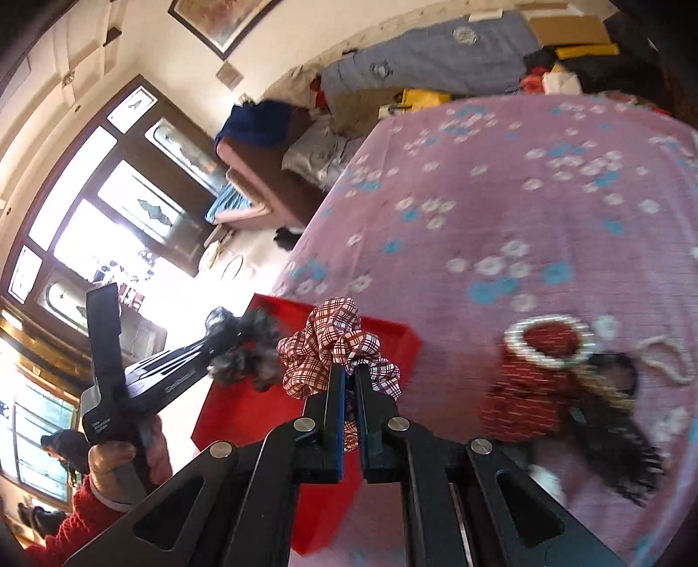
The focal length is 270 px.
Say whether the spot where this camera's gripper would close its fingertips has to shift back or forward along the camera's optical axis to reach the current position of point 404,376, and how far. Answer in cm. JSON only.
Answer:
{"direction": "forward", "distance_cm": 9.0}

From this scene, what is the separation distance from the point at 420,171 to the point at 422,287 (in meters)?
0.206

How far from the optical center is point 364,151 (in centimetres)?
47.1

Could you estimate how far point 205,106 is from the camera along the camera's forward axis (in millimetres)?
2256

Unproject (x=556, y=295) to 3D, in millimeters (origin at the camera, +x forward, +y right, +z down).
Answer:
(180, 184, -5)

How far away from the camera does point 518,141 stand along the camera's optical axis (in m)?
0.276

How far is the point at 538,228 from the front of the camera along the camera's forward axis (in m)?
0.215

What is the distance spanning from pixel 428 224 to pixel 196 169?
11.862ft

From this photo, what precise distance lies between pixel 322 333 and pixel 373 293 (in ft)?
0.557

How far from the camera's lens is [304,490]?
217 millimetres

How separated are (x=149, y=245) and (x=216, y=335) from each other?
336.5 centimetres

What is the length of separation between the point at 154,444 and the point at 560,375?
316 millimetres

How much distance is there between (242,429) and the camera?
11.67 inches

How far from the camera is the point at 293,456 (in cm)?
6.4

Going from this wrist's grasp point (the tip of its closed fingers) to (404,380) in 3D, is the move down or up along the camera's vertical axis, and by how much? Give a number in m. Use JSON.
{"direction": "down", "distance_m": 0.032}

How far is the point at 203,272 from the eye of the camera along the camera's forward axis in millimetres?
2951

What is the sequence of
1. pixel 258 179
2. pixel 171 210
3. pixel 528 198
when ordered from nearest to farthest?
1. pixel 528 198
2. pixel 258 179
3. pixel 171 210

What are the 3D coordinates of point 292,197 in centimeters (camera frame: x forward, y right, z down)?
(173.7, -35.8, -71.9)

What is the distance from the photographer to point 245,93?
196.3 cm

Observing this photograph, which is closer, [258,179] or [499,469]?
[499,469]

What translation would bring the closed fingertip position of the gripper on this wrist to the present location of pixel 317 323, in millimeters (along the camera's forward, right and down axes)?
(12, -15, -25)

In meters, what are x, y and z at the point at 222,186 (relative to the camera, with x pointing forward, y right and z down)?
(3.111, -1.640, -1.538)

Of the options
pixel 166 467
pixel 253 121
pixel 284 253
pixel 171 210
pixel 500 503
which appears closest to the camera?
pixel 500 503

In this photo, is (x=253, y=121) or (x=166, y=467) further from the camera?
(x=253, y=121)

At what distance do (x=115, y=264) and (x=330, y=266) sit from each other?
12.270 feet

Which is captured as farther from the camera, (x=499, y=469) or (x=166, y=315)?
(x=166, y=315)

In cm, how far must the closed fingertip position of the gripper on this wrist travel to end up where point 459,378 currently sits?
12.2
